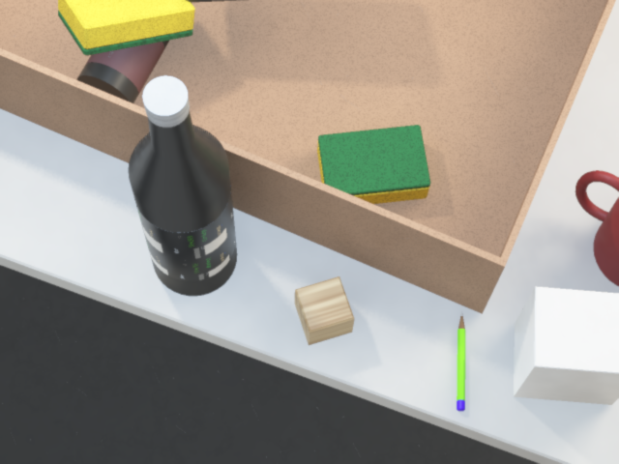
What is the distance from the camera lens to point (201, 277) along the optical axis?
1.050 metres

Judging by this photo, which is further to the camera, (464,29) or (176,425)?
(176,425)

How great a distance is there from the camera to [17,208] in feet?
3.669

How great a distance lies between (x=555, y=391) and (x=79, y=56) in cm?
53.9

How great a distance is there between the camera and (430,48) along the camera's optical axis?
118.6 centimetres

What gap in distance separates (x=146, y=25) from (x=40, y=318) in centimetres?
86.1

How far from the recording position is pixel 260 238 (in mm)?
1112

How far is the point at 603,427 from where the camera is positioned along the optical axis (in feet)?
3.456

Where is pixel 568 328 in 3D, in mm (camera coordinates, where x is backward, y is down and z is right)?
(-985, 77, 206)

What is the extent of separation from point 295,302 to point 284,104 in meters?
0.199

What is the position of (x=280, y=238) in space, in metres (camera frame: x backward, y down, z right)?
(-1.112, 0.006, -0.026)

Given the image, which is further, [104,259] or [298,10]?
[298,10]

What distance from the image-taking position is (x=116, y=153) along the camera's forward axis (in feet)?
3.698

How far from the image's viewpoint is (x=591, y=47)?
3.461ft

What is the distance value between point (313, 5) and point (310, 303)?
32.0 cm

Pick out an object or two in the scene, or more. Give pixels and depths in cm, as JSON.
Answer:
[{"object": "pencil", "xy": [460, 365], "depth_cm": 106.4}, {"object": "box", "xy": [568, 346], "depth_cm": 97.9}]

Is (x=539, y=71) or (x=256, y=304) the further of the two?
(x=539, y=71)

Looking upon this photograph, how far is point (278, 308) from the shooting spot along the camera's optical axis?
1.087 metres
